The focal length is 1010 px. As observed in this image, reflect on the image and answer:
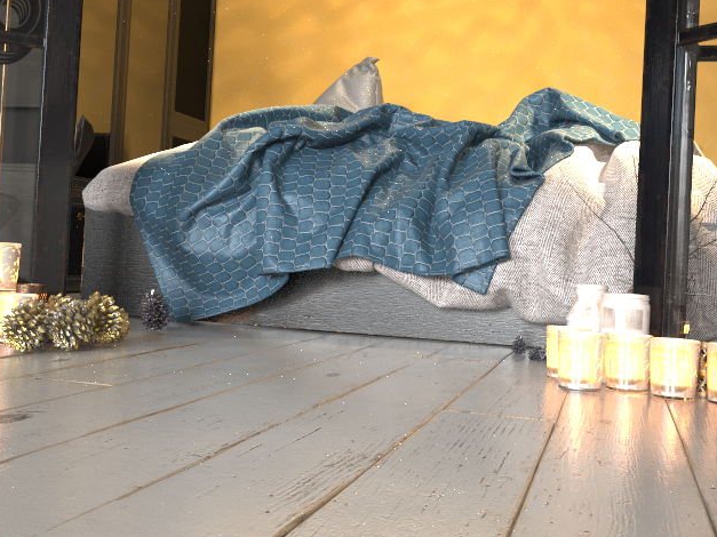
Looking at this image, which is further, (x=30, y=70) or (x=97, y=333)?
(x=30, y=70)

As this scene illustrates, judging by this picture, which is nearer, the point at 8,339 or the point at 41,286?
the point at 8,339

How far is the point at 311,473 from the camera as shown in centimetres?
98

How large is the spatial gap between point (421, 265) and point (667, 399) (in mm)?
870

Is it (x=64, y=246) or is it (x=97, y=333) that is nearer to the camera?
(x=97, y=333)

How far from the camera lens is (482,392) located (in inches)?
65.2

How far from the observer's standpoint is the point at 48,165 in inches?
89.7

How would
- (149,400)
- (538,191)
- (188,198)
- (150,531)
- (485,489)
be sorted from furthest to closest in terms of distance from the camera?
(188,198), (538,191), (149,400), (485,489), (150,531)

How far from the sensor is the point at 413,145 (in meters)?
2.81

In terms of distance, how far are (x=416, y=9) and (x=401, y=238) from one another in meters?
2.59

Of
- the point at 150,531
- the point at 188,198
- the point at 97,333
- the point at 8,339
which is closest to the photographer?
the point at 150,531

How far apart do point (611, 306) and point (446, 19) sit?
3168 millimetres

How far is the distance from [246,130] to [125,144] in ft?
4.84

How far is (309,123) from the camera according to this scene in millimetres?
2705

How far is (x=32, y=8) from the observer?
2252 millimetres

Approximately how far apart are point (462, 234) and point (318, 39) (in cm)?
275

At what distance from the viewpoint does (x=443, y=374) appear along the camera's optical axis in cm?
188

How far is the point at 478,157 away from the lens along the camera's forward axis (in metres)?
2.60

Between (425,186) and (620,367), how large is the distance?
0.95m

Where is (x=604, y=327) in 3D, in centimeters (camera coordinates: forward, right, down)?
(188, 45, 11)

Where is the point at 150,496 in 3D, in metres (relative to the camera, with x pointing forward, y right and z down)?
(0.85, -0.18, 0.19)

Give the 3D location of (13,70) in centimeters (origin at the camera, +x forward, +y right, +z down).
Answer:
(224, -78, -45)

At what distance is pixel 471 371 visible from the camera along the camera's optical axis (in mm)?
1949
